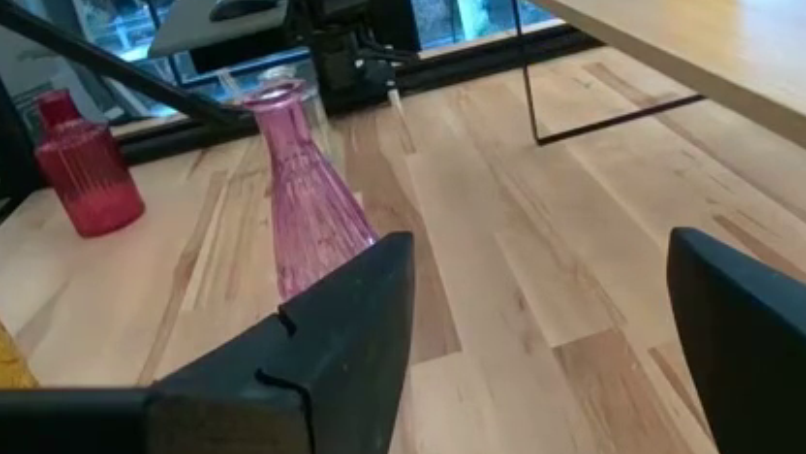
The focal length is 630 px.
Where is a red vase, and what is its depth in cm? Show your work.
Position in the image: (78, 156)
Edges: (48, 94), (115, 228)
Apparent span = sqrt((115 - 48)^2 + (228 - 94)^2) = 150 px
Actual span: about 12.7 cm
Distance = focal length * actual span / apparent span = 630 * 12.7 / 150 = 53.3 cm
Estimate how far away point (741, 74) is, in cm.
23.5
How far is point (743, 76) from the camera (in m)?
0.232
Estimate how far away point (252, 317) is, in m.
0.405
